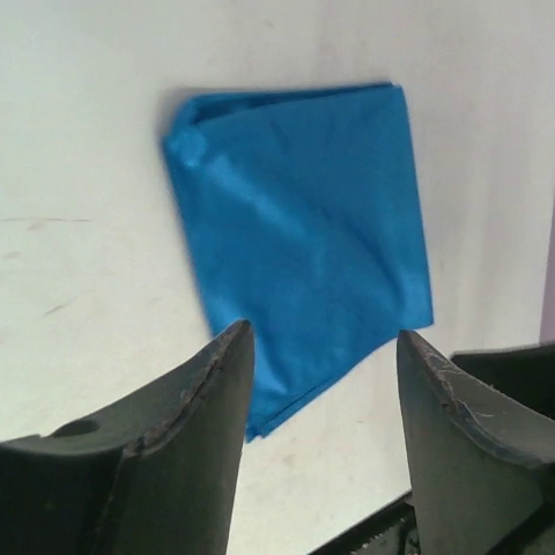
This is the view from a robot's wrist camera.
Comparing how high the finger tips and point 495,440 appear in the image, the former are higher.
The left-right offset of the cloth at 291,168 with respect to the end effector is 1.1 inches left.
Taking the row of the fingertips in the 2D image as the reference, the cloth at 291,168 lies above it.
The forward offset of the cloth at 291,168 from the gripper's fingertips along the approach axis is 9.1 inches.
